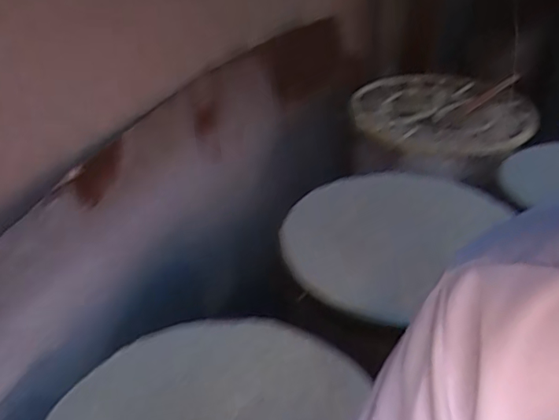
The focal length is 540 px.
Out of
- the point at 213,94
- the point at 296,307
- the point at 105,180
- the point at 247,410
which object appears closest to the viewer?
the point at 247,410

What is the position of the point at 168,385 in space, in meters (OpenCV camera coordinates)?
(-0.122, 0.194, 0.592)

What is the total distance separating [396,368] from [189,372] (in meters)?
0.384

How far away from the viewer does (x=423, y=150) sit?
115.6cm

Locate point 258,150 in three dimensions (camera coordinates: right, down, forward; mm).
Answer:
(-50, -144, 1284)

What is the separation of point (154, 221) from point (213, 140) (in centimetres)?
22.8

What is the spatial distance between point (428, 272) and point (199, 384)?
0.348 metres

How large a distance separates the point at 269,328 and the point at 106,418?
211mm

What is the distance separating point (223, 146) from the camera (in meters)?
1.164

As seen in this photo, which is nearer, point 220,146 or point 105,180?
point 105,180

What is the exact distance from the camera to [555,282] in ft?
0.695

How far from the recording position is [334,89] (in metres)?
1.520

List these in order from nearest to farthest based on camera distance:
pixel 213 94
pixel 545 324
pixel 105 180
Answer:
1. pixel 545 324
2. pixel 105 180
3. pixel 213 94

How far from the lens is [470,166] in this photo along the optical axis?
112.4 centimetres

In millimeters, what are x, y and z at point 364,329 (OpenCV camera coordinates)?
(106, 149, 676)

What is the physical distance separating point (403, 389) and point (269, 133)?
1081 millimetres

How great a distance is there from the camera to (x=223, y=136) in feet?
3.807

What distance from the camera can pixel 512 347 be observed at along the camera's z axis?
216mm

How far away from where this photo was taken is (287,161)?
1.376 m

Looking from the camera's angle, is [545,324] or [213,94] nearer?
[545,324]

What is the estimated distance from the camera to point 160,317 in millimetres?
1032

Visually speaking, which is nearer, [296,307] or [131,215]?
[296,307]

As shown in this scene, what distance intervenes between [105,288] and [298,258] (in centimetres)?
33.2
